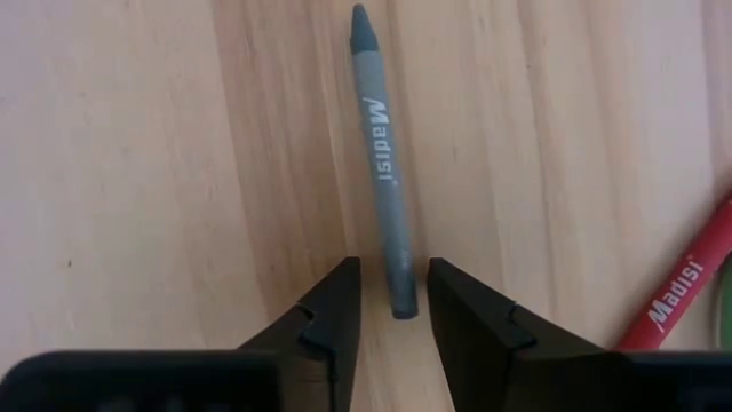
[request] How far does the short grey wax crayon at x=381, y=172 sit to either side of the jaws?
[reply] 0.6 cm left.
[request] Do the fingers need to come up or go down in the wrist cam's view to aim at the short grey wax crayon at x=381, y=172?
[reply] Up.
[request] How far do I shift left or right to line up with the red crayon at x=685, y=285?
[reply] 8.8 cm right.
